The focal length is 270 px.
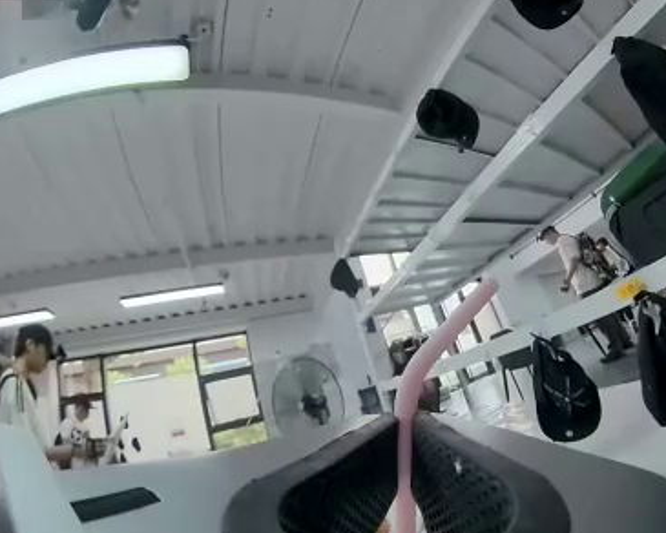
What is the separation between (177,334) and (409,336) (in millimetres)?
4176

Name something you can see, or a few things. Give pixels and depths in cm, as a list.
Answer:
- thin pink straw [420,364]: 10.6 cm

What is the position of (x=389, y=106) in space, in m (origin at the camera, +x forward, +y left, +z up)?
(1.837, -0.367, 1.174)

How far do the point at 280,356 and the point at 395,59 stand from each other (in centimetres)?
428.1

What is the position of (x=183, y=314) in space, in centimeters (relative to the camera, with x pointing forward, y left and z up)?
(447.2, 250.5, -76.7)

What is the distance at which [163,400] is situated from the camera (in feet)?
12.925

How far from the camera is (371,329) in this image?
521.8 centimetres

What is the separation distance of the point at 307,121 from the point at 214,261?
6.024 feet

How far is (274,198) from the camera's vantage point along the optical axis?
105.65 inches

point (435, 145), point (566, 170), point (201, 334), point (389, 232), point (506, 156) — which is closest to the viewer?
point (506, 156)

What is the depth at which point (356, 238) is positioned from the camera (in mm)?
1603

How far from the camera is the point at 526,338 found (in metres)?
0.552

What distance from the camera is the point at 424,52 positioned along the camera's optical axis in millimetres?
1521

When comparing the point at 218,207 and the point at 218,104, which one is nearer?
the point at 218,104

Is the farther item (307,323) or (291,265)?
(307,323)

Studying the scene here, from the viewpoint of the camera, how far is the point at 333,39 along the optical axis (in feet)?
4.877

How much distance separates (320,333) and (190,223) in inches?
115.56

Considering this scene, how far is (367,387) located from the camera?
14.349 feet
